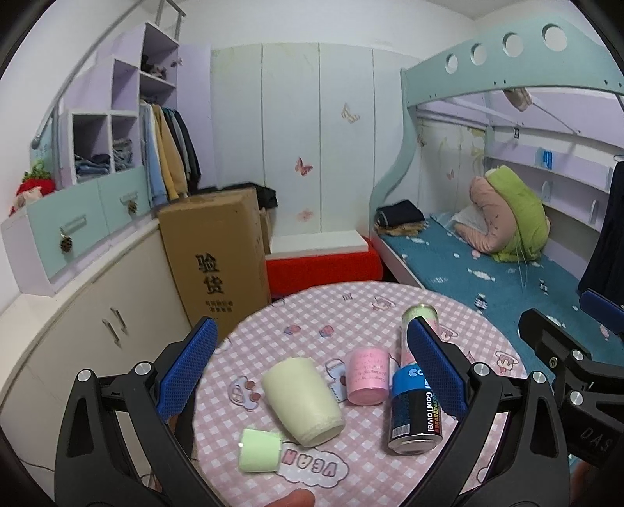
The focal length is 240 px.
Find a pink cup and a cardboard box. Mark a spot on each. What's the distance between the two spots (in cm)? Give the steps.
Pink cup: pixel (367, 363), depth: about 29.0 cm
Cardboard box: pixel (265, 220), depth: about 139.6 cm
Offset across the image: about 48.0 cm
Depth offset = 139.6 - 29.0 = 110.6 cm
Straight-line distance = sqrt(offset across the image^2 + depth offset^2) = sqrt(48.0^2 + 110.6^2) = 120.6 cm
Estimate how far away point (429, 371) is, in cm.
8.3
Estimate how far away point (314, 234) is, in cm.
175.2
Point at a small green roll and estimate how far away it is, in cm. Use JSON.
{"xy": [261, 447], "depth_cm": 18.6}
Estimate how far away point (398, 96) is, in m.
1.424
